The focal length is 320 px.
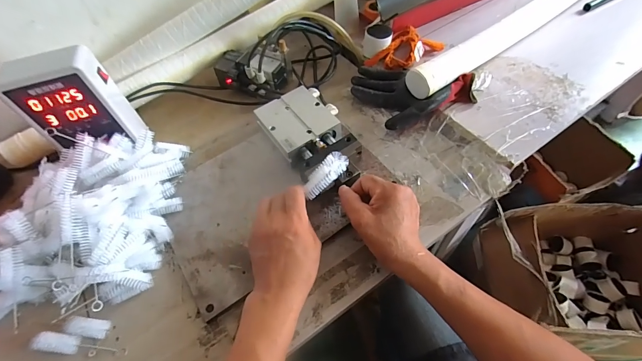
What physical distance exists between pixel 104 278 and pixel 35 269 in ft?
0.315

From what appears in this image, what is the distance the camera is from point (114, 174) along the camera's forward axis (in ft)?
1.451

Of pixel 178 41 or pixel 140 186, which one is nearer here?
pixel 140 186

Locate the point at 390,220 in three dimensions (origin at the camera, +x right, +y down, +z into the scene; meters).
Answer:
(0.079, 0.046, 0.365)

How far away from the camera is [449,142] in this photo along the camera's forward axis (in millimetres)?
500

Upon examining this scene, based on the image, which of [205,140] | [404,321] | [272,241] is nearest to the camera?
[272,241]

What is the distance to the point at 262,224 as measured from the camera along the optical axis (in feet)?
1.230

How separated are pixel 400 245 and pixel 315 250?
9.8 cm

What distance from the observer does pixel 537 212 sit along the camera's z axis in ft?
2.712

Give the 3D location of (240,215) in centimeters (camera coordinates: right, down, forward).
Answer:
(-11.5, 5.0, 46.1)

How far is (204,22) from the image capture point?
0.566 m

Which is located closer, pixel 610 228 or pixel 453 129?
pixel 453 129

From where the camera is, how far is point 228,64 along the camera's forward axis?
580mm

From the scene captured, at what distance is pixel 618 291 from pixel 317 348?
0.873 m

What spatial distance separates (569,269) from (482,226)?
10.34 inches

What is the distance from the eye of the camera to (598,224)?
99.1 centimetres

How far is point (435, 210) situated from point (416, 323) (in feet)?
0.610

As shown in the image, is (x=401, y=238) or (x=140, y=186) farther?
(x=140, y=186)

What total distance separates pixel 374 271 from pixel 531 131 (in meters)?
0.329

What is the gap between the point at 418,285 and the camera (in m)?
0.354

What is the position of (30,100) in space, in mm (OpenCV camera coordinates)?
(-380, -105, 423)

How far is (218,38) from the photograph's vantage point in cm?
59.6

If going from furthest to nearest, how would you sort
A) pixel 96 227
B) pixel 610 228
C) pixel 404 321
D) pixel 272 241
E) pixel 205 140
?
pixel 610 228 → pixel 205 140 → pixel 404 321 → pixel 96 227 → pixel 272 241
